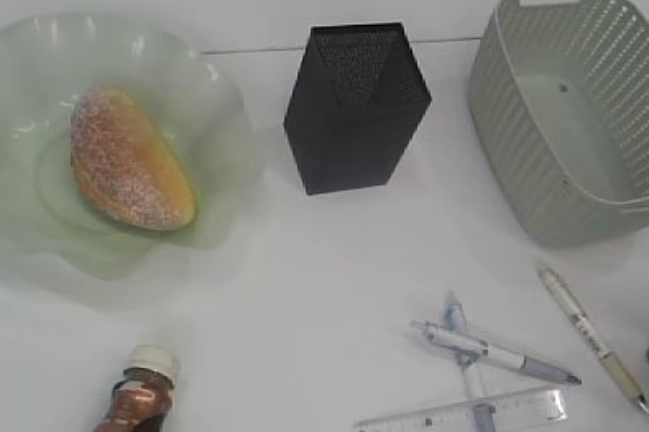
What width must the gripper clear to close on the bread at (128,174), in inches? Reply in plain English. The true width of the bread at (128,174) is 2.6 in.
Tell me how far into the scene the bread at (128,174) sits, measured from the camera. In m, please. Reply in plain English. The z-distance from the camera to the bread at (128,174) is 0.541 m.
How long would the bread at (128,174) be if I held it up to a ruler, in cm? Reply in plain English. The real-world length of the bread at (128,174) comes to approximately 10.4 cm.
